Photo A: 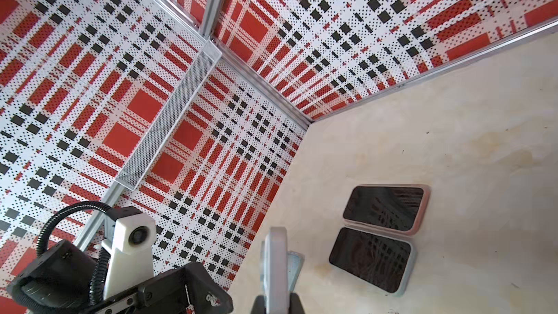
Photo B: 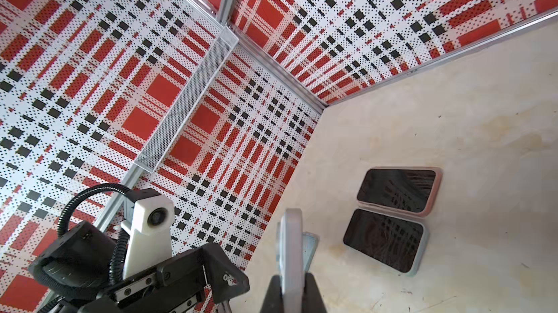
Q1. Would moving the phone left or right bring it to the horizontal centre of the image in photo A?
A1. Left.

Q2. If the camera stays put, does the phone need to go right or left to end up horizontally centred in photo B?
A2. Left.

